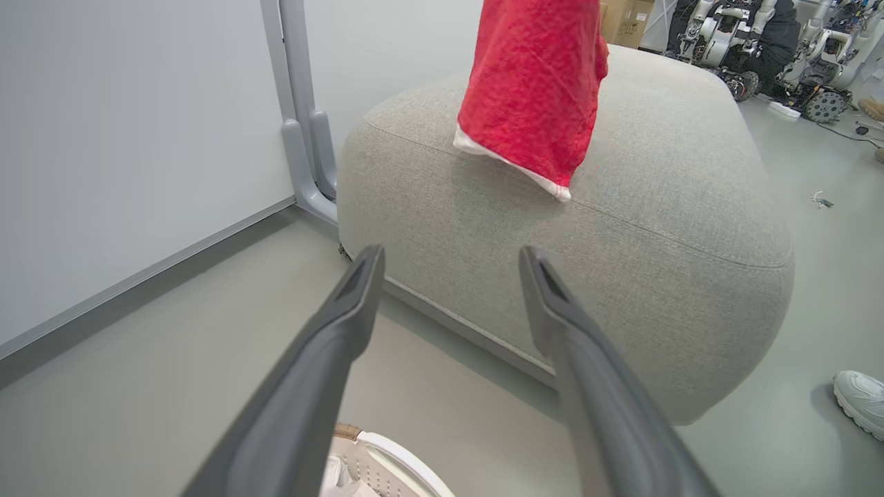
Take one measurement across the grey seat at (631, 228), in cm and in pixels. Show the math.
Actual size ~ 50.7 cm
Edge pixels: (346, 139), (793, 279)
Apparent size = sqrt((793 - 346)**2 + (279 - 139)**2) = 468 px
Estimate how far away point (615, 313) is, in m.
0.331
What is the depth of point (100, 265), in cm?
45.6
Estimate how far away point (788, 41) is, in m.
1.992
